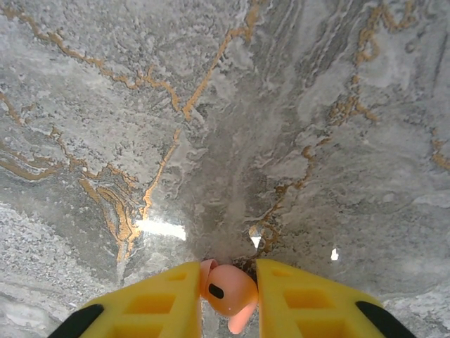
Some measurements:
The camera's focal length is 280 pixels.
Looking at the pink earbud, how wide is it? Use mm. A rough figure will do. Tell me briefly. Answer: roughly 15 millimeters
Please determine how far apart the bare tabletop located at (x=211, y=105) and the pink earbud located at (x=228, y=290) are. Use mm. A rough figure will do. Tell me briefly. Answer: The distance is about 56 millimeters.
